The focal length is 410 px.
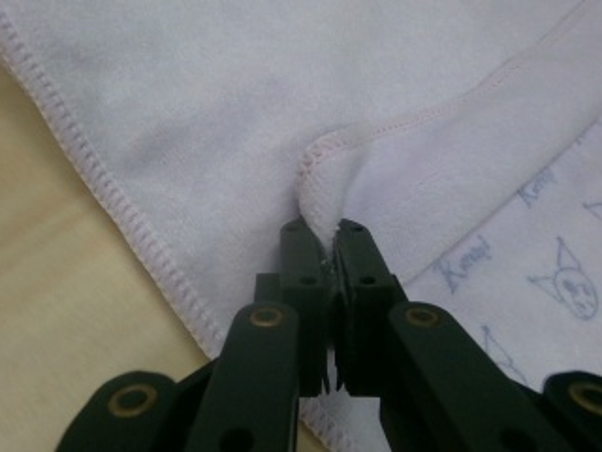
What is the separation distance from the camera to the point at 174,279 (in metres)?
0.085

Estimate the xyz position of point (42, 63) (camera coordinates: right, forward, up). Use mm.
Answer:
(-60, 91, 38)

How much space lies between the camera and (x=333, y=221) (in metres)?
0.108

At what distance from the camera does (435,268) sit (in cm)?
12.1

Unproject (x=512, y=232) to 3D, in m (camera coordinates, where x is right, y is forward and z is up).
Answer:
(0.075, 0.147, -0.002)

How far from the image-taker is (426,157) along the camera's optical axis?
0.147 meters

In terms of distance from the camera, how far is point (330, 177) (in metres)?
0.115

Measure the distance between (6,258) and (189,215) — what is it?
0.044 m

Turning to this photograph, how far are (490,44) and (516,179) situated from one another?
0.260 ft

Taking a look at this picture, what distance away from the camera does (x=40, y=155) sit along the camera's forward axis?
0.337 feet

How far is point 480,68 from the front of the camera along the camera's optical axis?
0.188 metres

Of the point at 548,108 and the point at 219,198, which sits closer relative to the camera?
the point at 219,198

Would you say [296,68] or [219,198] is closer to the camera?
[219,198]

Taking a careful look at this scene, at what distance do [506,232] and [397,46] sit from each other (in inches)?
3.47

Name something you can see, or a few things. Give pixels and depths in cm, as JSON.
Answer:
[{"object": "pinched hem", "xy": [320, 189], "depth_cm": 11.2}]

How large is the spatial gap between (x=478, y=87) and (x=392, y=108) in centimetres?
5.2

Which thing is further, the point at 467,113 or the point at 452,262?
the point at 467,113

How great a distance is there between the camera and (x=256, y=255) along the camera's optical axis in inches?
3.85
